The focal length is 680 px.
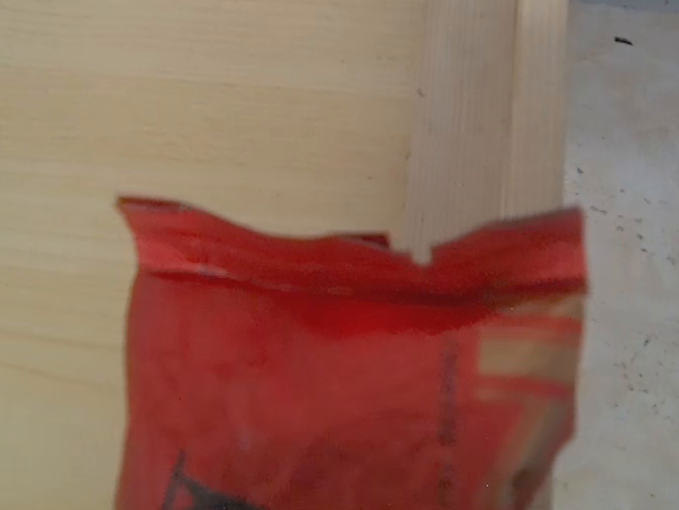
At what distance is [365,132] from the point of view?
0.466ft

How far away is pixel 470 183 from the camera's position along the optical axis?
0.136 meters

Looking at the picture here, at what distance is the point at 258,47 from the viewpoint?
5.89 inches

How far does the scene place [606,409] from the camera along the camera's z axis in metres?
0.324

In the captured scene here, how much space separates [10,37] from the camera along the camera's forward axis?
159 mm

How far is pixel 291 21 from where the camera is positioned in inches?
5.89

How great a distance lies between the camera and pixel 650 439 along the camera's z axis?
12.55 inches

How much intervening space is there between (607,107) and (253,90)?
26.8 centimetres

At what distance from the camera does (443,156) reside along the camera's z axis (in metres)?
0.137

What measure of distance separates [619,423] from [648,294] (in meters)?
0.059

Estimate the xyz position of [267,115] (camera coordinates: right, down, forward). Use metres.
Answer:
(-0.015, -0.029, 0.146)

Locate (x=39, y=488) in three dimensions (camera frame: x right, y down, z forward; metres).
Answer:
(-0.055, 0.039, 0.136)

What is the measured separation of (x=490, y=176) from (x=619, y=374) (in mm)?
227

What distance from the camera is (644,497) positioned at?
315mm

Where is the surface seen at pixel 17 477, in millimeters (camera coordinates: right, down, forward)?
(-59, 37, 136)

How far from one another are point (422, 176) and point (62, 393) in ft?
0.265

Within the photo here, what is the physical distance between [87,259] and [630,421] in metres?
0.268
